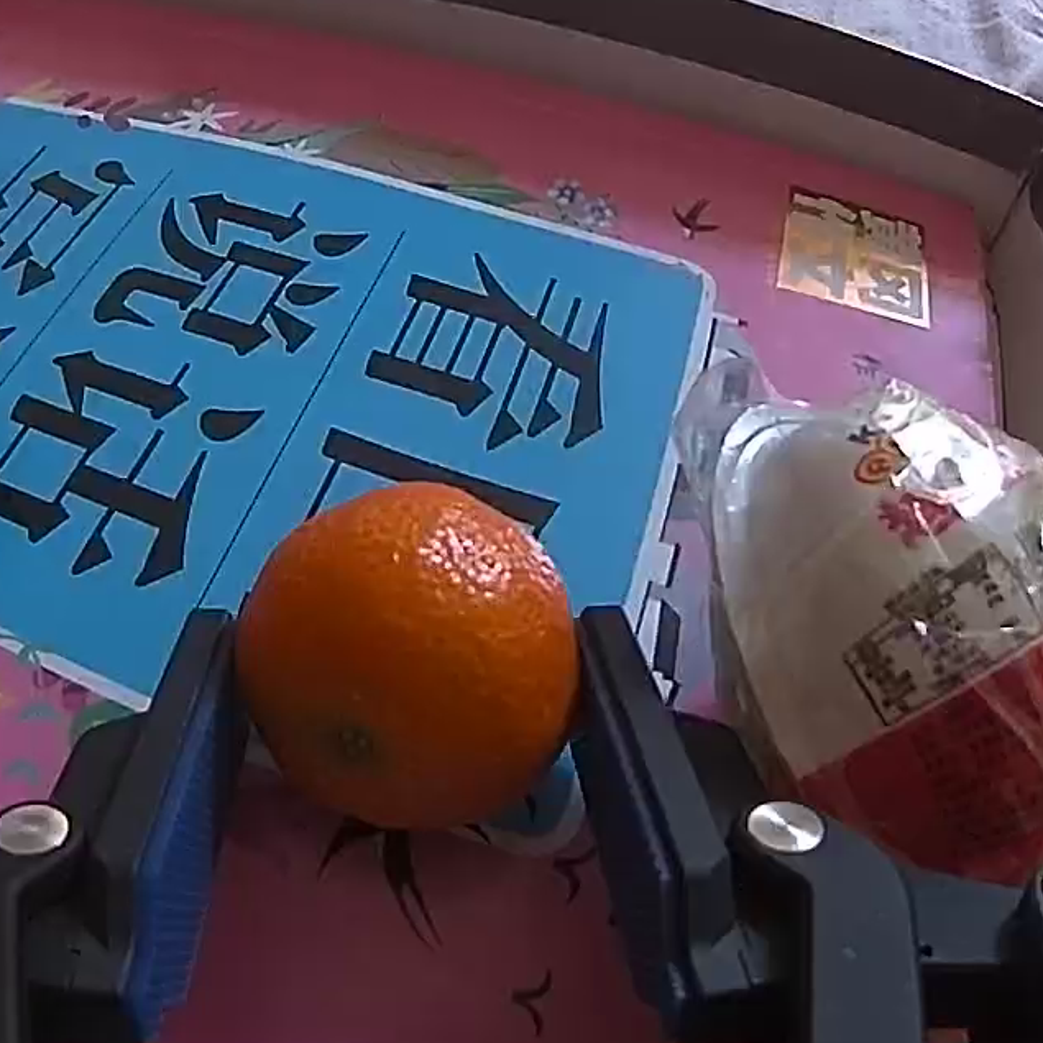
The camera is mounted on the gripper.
the orange grip opening: 4 cm
